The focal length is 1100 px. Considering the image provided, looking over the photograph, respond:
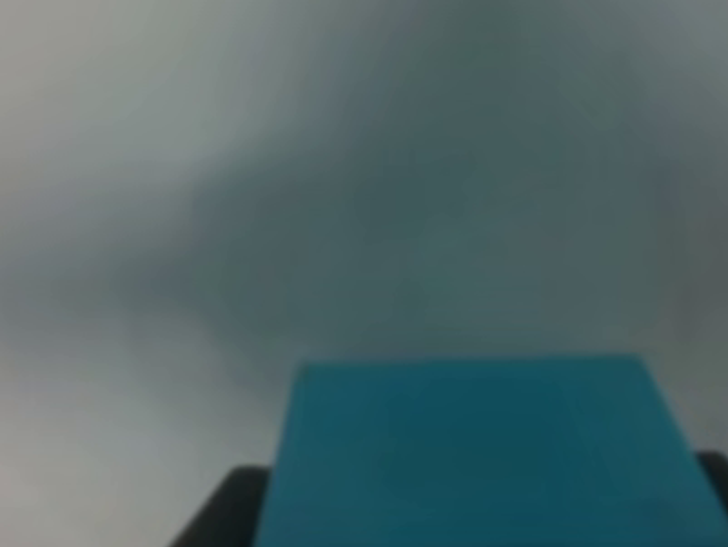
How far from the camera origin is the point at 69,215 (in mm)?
184

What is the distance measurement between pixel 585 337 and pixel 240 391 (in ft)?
0.195

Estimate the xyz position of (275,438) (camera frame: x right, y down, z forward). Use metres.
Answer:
(-0.015, 0.028, 0.192)

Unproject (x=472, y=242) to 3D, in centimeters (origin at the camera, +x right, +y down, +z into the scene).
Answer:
(1.8, -0.5, 18.4)

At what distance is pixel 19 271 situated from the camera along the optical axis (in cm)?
18.6

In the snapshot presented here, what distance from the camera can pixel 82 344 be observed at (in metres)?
0.189

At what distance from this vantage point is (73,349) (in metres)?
0.189

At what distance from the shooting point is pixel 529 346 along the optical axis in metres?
0.189

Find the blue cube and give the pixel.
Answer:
[498, 507]

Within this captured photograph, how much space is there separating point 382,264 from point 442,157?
0.021 m

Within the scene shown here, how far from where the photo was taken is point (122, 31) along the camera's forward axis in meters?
0.177

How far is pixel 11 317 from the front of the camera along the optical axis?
18.8cm

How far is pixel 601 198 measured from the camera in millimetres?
182

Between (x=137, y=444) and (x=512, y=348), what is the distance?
6.6 cm

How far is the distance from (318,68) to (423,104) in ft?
0.059
